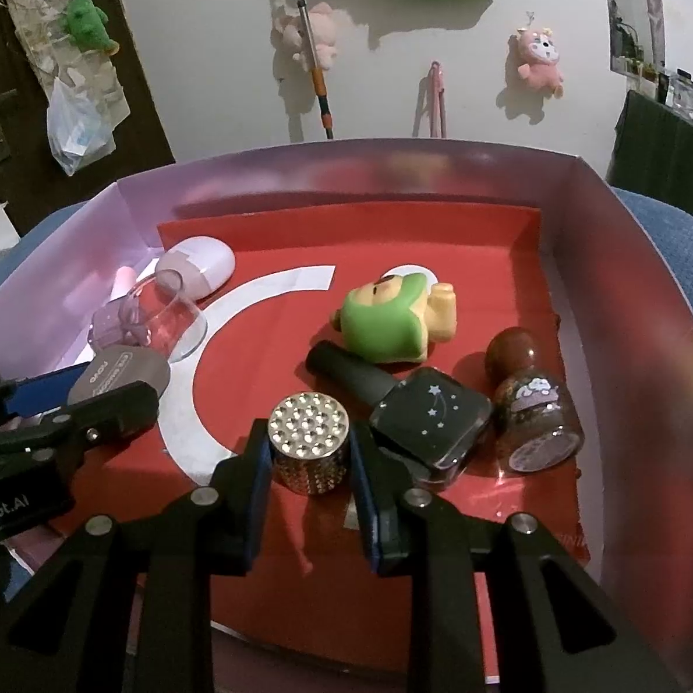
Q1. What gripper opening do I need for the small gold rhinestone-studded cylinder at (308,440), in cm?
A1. 2.4

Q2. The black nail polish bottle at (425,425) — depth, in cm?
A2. 10.8

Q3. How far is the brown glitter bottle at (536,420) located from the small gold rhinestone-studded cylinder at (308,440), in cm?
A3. 7.2

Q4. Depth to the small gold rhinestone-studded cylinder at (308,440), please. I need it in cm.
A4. 10.9

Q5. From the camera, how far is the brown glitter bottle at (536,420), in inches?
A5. 3.6

